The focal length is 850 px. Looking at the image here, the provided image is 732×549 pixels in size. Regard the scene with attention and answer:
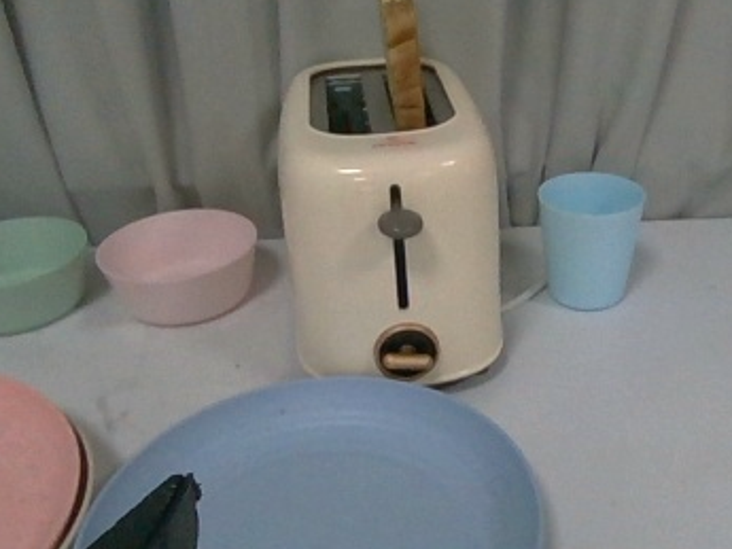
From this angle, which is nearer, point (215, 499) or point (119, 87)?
point (215, 499)

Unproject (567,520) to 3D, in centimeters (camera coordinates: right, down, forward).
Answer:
(10.7, 13.1, 43.9)

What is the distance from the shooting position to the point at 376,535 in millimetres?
436

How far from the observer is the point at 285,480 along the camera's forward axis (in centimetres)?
47.8

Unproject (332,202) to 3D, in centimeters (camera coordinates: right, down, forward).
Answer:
(-1.8, -4.1, 48.1)

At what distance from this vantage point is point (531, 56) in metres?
0.654

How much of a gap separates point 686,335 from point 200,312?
1.161ft

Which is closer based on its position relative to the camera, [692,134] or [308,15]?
[308,15]

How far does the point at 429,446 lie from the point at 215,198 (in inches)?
12.91

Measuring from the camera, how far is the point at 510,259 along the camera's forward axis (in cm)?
69.2

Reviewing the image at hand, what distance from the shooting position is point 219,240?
27.76 inches

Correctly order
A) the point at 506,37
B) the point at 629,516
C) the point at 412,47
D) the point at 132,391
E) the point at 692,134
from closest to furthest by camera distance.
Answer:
the point at 629,516 → the point at 412,47 → the point at 132,391 → the point at 506,37 → the point at 692,134

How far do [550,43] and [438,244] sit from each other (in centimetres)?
24.9

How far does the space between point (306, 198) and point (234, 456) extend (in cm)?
15.4

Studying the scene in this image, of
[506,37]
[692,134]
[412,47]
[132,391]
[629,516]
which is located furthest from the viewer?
[692,134]

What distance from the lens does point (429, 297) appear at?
0.503 m

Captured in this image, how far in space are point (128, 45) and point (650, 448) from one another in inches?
18.27

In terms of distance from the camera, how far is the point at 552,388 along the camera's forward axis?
21.36 inches

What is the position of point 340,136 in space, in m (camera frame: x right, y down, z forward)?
(-0.014, -0.081, 0.501)

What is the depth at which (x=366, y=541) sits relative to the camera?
0.434 metres

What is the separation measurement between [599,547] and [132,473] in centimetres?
24.9

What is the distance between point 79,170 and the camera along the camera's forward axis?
711 mm
